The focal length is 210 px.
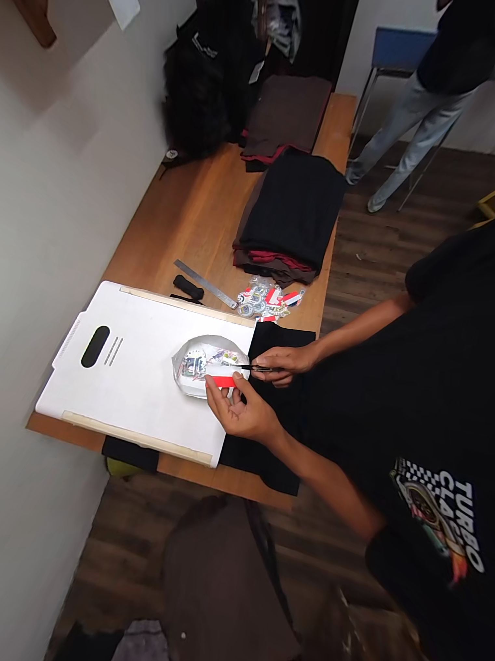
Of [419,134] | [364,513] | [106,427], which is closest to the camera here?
[364,513]

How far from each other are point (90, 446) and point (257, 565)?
0.716m

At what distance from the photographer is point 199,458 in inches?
20.76

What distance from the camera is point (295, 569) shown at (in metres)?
1.215

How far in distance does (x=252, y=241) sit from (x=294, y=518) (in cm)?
156.1

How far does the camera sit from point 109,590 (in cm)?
119.7

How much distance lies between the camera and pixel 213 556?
766mm

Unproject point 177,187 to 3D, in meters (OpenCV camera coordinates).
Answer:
(-0.317, -0.648, 0.961)

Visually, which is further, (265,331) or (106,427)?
(265,331)

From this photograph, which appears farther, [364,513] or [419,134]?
[419,134]

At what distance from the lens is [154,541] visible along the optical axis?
125.6cm

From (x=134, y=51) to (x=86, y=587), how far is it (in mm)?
2508

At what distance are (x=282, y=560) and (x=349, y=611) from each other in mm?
359

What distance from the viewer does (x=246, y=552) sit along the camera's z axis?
0.771 meters

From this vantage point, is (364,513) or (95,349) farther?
(95,349)

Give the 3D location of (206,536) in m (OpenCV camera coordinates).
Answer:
(-0.154, 0.765, 0.788)

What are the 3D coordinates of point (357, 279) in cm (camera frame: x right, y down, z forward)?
(90.2, -41.6, 174.5)

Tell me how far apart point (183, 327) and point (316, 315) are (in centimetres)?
49.1

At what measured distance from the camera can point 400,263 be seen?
5.934 feet

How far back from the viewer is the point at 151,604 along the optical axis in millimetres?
1162

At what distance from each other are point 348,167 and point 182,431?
247.2 cm

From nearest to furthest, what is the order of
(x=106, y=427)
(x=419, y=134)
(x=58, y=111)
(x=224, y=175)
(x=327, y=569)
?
(x=106, y=427) → (x=58, y=111) → (x=224, y=175) → (x=327, y=569) → (x=419, y=134)

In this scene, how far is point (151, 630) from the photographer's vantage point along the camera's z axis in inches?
44.64
